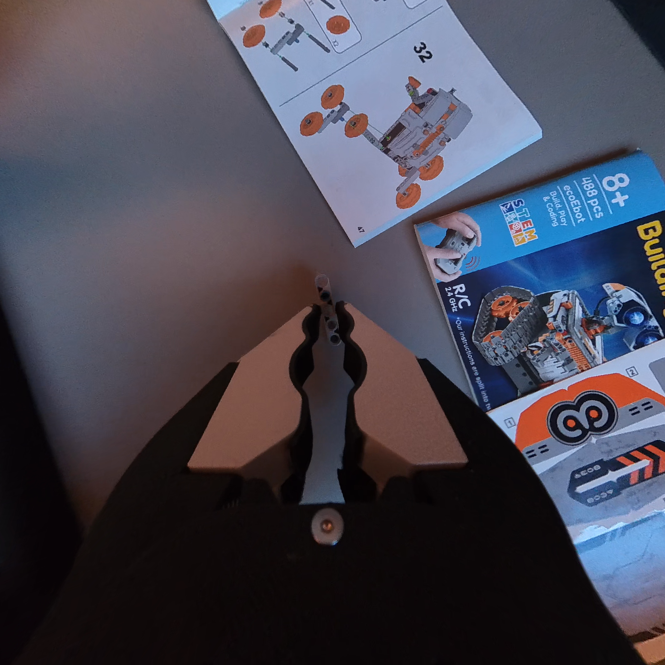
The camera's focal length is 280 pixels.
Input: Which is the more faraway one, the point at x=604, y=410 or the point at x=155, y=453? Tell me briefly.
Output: That's the point at x=604, y=410.
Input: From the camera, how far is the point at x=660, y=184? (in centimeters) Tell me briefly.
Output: Roughly 14.4 centimeters.
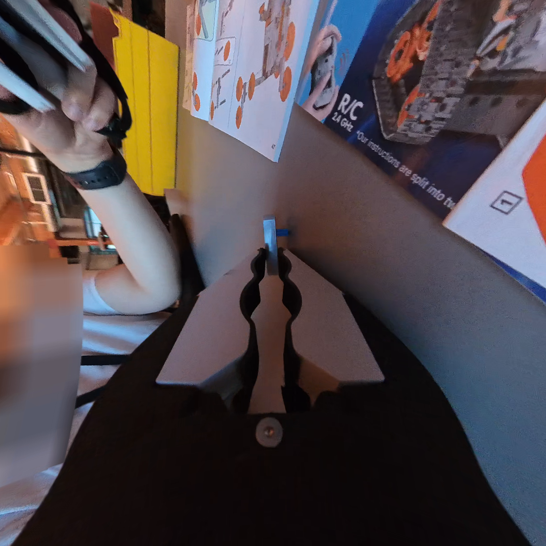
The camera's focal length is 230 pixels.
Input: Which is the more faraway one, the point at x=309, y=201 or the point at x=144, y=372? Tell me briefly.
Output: That's the point at x=309, y=201.
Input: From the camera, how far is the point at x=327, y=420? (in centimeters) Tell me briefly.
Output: Roughly 5.2 centimeters.
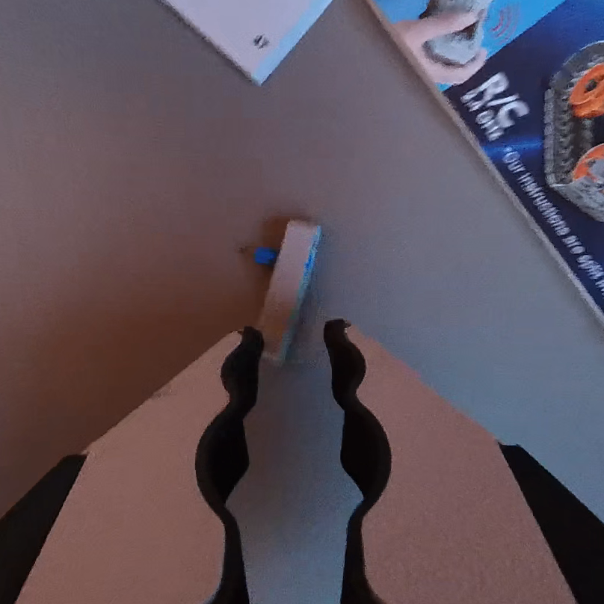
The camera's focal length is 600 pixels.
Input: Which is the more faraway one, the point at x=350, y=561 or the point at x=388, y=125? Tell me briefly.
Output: That's the point at x=388, y=125.
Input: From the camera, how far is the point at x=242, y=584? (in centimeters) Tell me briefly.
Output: Roughly 7.8 centimeters.
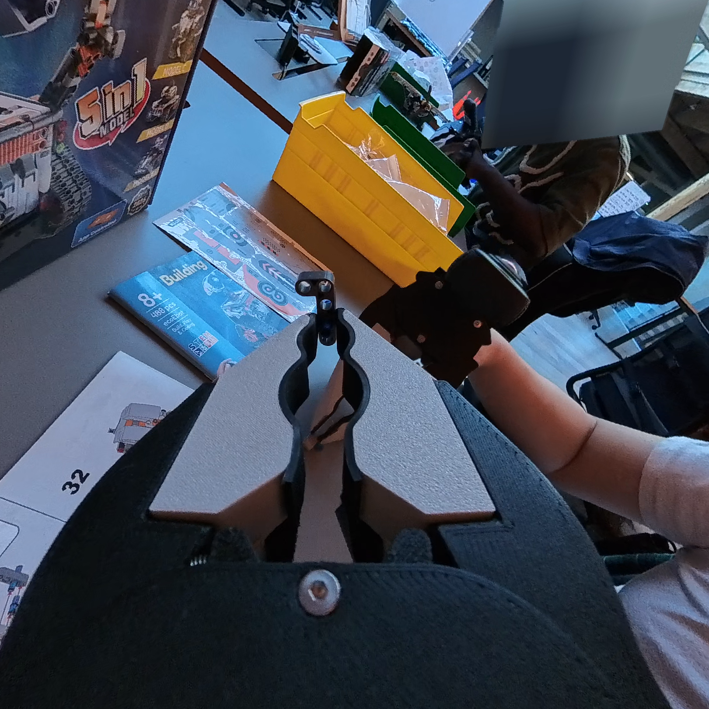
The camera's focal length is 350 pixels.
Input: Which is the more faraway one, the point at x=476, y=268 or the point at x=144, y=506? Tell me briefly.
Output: That's the point at x=476, y=268.
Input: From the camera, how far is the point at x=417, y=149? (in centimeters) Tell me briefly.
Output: Roughly 83.6 centimeters.
